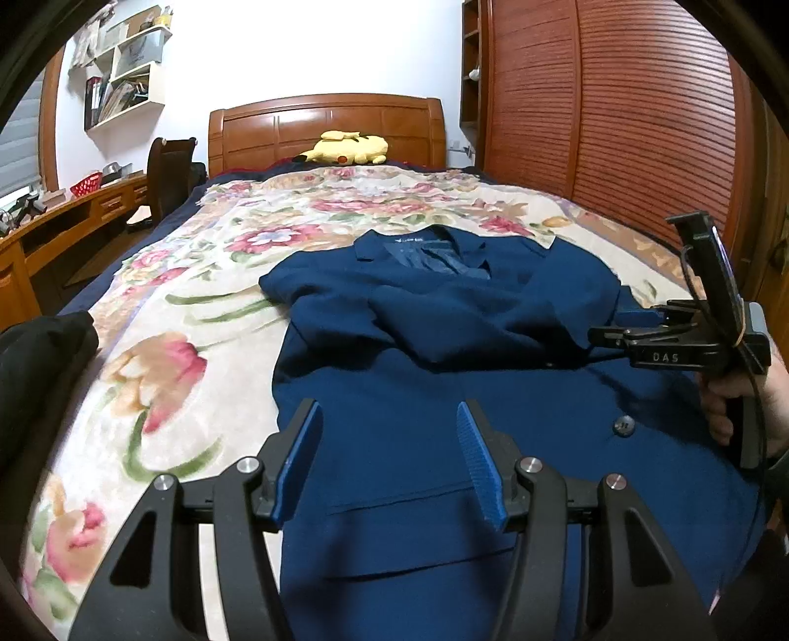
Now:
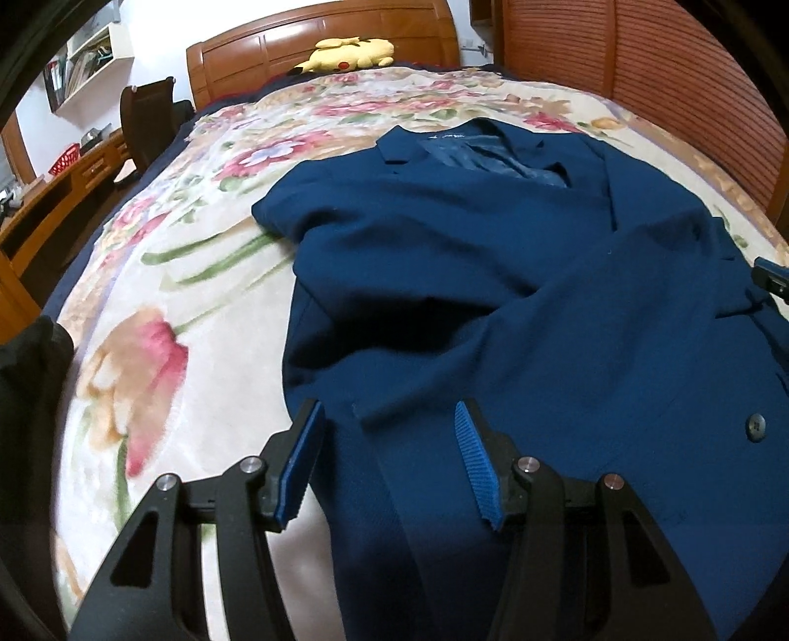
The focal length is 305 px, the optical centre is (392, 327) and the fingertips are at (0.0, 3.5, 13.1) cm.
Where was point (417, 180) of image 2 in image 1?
[376, 274]
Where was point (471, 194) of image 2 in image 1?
[410, 286]
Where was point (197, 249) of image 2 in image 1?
[214, 300]
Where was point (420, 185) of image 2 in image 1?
[377, 277]
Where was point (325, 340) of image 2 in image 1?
[304, 359]
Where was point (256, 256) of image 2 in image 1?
[259, 312]
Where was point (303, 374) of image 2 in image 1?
[284, 378]
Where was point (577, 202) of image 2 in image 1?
[492, 290]
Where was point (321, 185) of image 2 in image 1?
[309, 270]
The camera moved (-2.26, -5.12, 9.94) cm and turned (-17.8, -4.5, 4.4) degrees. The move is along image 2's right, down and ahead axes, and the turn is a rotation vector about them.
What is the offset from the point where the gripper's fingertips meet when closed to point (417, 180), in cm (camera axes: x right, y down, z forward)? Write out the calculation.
In image 1: (376, 274)
Lens distortion: too large to triangulate
Depth by eye ~ 20.7 cm
Right of the camera ~ 1.9 cm
Down from the camera ~ -10.9 cm
From the fingertips = (right, down, depth) - fingertips = (1.9, -10.9, 20.7) - (0.0, 3.5, 13.1) = (1.9, -14.4, 7.6) cm
Would closing now pinch that exact spot? no
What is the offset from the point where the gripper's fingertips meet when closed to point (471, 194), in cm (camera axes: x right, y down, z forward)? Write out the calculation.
In image 1: (410, 286)
Lens distortion: too large to triangulate
Depth by eye ~ 20.4 cm
Right of the camera ~ 5.8 cm
Down from the camera ~ -9.8 cm
From the fingertips = (right, down, depth) - fingertips = (5.8, -9.8, 20.4) - (0.0, 3.5, 13.1) = (5.8, -13.3, 7.3) cm
Would closing now pinch that exact spot? no
